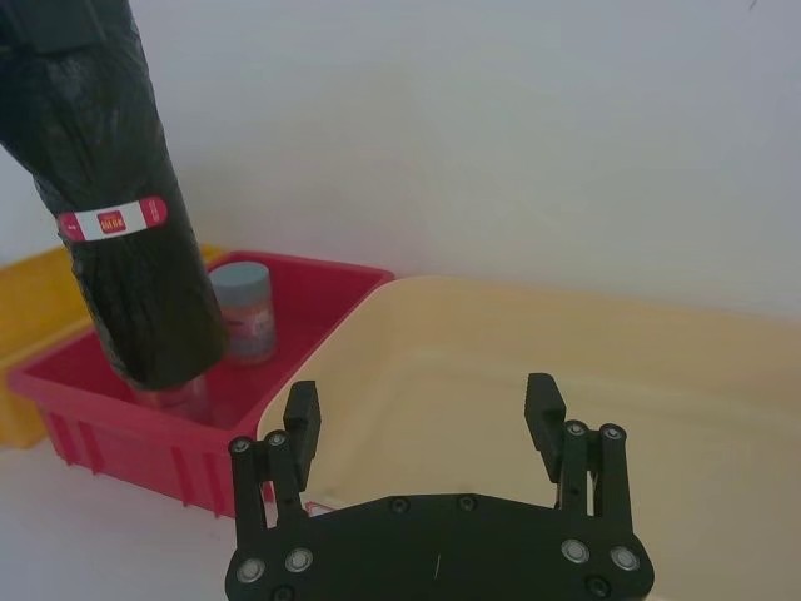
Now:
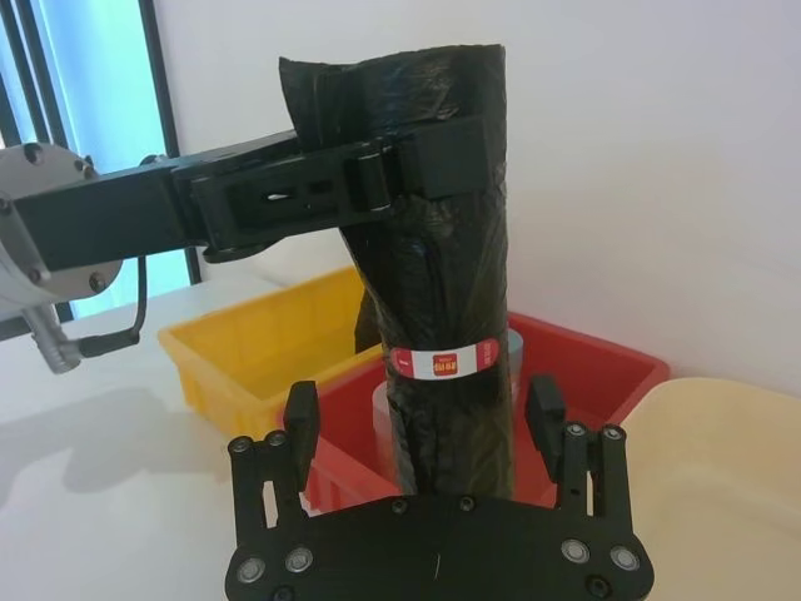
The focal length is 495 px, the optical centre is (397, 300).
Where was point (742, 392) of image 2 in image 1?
[438, 282]
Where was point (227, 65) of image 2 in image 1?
out of view
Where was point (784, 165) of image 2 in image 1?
[436, 100]
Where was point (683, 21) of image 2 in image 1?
out of view
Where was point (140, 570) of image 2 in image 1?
out of view
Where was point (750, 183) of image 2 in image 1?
[418, 115]
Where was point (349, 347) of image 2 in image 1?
hidden
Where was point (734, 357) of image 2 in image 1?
[434, 258]
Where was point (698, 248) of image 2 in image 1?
[395, 173]
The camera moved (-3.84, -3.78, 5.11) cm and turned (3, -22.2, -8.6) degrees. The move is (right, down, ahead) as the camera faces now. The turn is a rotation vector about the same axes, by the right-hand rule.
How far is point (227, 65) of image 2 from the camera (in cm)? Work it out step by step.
Same point in image 1: out of view, so can't triangulate
Depth by eye: about 67.1 cm
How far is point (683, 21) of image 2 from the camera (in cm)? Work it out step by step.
Same point in image 1: out of view, so can't triangulate
Depth by eye: about 30.4 cm
